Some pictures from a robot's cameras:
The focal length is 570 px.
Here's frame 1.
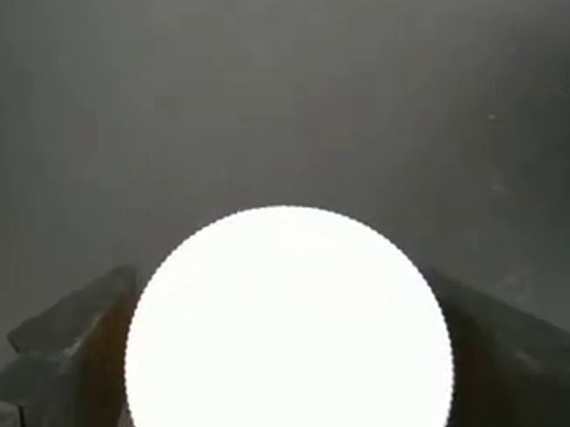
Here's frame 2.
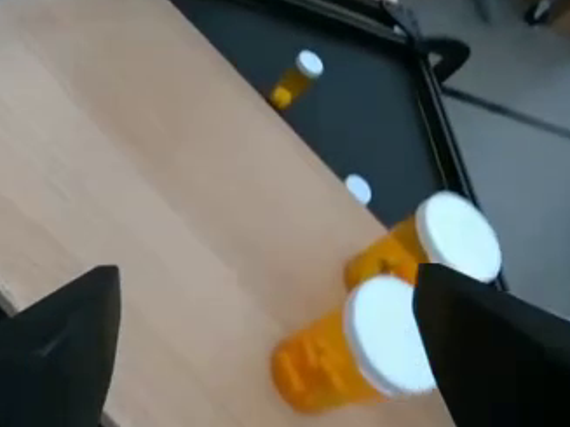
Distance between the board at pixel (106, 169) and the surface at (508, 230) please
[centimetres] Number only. 221.6
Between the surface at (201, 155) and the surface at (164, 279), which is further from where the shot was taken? surface at (201, 155)
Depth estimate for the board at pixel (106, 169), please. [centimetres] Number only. 26.2
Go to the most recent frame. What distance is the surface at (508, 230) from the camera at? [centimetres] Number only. 227.6
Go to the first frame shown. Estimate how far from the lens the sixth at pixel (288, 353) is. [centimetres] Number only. 7.6
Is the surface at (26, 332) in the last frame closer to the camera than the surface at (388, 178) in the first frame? yep
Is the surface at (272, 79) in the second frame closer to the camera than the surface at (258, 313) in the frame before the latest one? nope
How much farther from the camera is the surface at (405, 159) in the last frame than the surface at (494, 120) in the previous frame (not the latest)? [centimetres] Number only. 49.7
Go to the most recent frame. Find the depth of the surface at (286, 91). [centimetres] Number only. 56.8
